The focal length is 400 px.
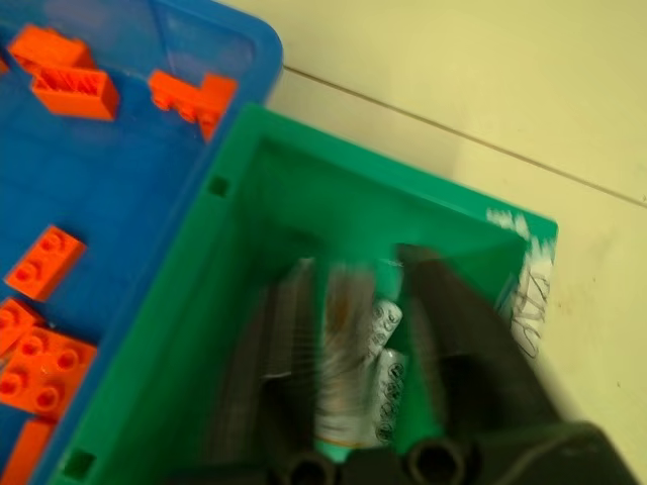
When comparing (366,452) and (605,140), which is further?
(605,140)

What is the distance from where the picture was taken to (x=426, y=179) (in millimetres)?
144

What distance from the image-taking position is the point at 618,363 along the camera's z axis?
0.23 metres

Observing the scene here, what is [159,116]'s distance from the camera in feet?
0.71

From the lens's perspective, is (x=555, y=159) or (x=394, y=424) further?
(x=555, y=159)

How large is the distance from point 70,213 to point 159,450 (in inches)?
4.75

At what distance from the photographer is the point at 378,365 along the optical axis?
18.3 centimetres

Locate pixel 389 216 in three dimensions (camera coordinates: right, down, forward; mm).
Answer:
(28, -10, 158)

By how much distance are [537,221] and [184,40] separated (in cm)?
17.4

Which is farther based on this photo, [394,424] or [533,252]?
[394,424]

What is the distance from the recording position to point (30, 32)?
0.669 ft

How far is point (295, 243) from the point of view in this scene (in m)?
0.20

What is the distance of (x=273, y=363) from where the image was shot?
0.07 metres

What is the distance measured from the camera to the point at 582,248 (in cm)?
24.9

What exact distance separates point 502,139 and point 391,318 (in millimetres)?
154

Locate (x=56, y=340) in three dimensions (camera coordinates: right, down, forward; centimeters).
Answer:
(-11.4, 4.2, 17.1)

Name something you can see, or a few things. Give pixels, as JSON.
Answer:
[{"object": "blurred battery", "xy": [344, 355]}]

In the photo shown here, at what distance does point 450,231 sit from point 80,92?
194 mm
